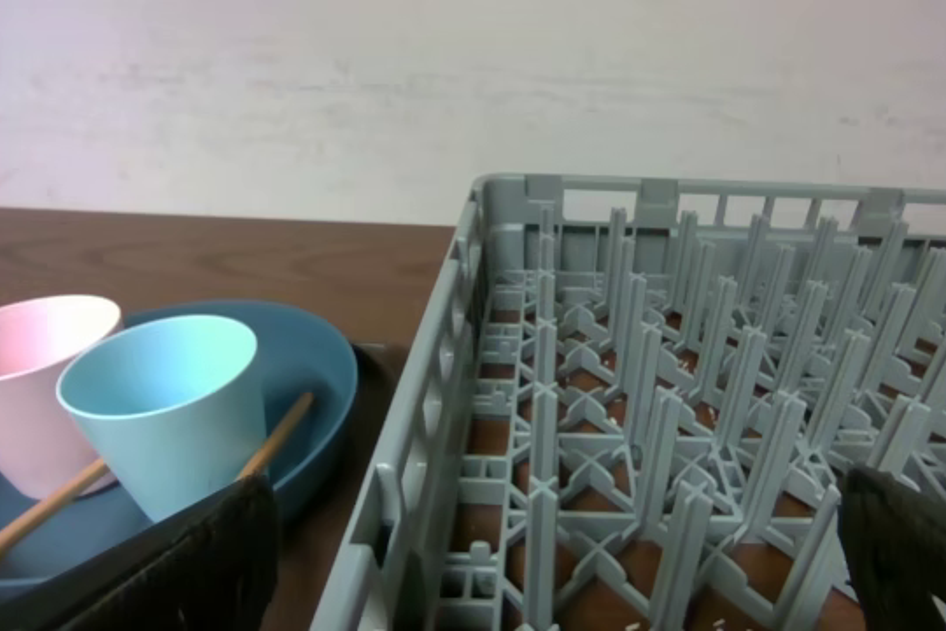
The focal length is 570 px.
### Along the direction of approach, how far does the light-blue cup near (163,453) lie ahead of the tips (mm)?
Looks like 116 mm.

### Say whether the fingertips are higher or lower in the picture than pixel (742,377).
In the picture, the fingertips appear lower than pixel (742,377).

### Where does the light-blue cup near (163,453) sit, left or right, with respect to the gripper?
Left!

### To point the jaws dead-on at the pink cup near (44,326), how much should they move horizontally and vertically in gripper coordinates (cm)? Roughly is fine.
To line the gripper up with the pink cup near (44,326) in its own frame, it should move 26 cm to the left and 6 cm down.

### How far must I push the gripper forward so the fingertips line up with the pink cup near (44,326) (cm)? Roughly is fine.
Looks like 19 cm.

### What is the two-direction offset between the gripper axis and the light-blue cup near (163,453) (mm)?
Shift 160 mm to the left and 79 mm down.

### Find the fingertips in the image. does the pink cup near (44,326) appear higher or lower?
The pink cup near (44,326) is higher in the image.

